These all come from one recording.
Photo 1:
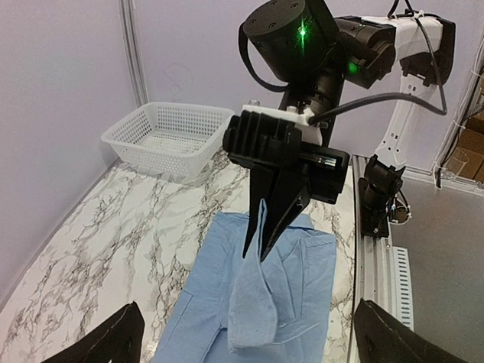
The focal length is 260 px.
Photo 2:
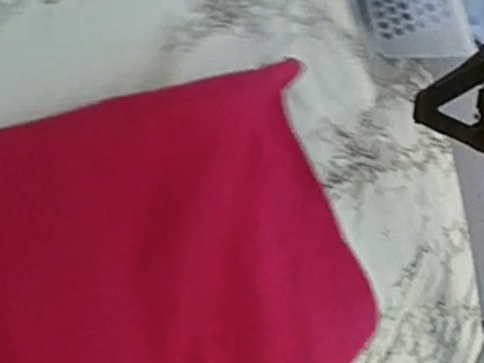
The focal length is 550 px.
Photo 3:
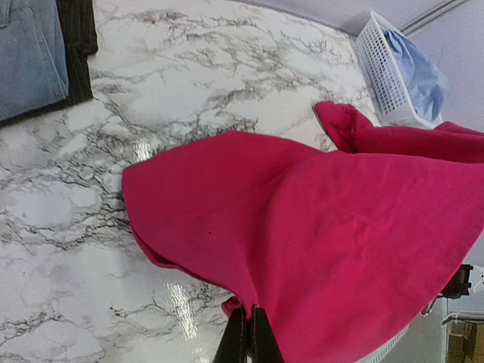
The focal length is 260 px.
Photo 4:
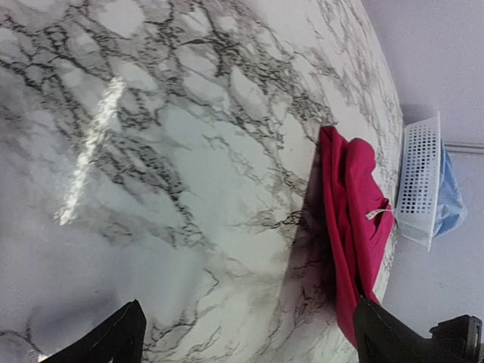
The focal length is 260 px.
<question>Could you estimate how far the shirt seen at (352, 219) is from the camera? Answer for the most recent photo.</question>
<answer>From the lens, the shirt seen at (352, 219) is about 19.6 cm away.</answer>
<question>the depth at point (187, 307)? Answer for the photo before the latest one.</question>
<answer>From the lens, point (187, 307) is about 28.3 cm away.</answer>
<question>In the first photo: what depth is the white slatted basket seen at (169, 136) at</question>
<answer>Along the camera's viewing axis, the white slatted basket seen at (169, 136) is 85.2 cm out.</answer>
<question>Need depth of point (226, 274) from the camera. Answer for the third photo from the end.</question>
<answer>Relative to the camera, point (226, 274) sits at a depth of 27.6 cm.</answer>
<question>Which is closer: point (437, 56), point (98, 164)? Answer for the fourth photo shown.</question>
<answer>The nearer to the camera, of point (437, 56) and point (98, 164), is point (98, 164).</answer>
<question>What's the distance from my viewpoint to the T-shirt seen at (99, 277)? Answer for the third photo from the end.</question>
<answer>The T-shirt seen at (99, 277) appears at a camera distance of 22.4 cm.</answer>
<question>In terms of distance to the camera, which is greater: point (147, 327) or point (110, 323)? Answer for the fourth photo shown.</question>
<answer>When point (147, 327) and point (110, 323) are compared by camera distance, the farther is point (147, 327).</answer>
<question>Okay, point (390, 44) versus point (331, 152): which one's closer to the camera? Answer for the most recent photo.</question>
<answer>Between point (331, 152) and point (390, 44), the nearer to the camera turns out to be point (331, 152).</answer>
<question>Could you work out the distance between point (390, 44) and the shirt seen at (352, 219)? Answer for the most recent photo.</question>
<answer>In the real scene, point (390, 44) and the shirt seen at (352, 219) are separated by 45.1 cm, point to point.</answer>
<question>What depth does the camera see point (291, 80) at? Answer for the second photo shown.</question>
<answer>From the lens, point (291, 80) is about 38.2 cm away.</answer>
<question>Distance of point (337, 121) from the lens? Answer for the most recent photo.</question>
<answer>The estimated depth of point (337, 121) from the camera is 25.3 cm.</answer>
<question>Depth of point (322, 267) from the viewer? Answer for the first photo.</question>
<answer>Seen from the camera, point (322, 267) lies at a depth of 46.0 cm.</answer>
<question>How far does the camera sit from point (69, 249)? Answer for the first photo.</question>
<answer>Point (69, 249) lies at roughly 50.5 cm from the camera.</answer>
